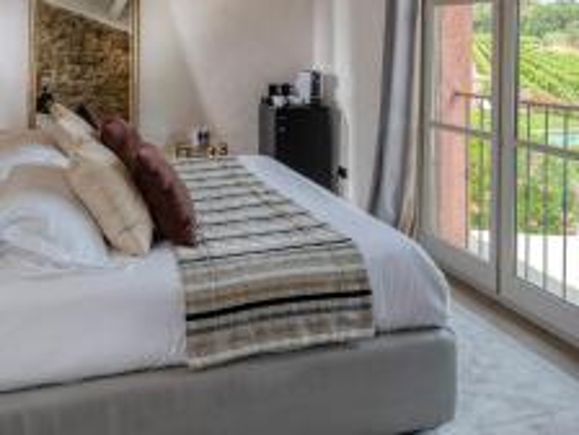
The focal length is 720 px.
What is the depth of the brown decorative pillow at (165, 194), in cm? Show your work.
Edge pixels: (144, 141), (187, 247)
True span ≈ 36.4 cm
Span in the image = √((187 - 144)² + (247 - 141)²) = 114 px
Distance from the camera = focal length × true span / span in the image = 720 × 36.4 / 114 = 229.9 cm
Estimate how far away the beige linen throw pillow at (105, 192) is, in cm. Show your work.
Edge pixels: (77, 148), (148, 252)
True span ≈ 39.3 cm
Span in the image = √((148 - 77)² + (252 - 148)²) = 126 px
Distance from the camera = focal length × true span / span in the image = 720 × 39.3 / 126 = 224.6 cm
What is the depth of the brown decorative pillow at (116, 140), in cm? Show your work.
Edge pixels: (98, 126), (134, 165)
True span ≈ 18.8 cm
Span in the image = √((134 - 98)² + (165 - 126)²) = 53 px
Distance from the camera = focal length × true span / span in the image = 720 × 18.8 / 53 = 255.4 cm
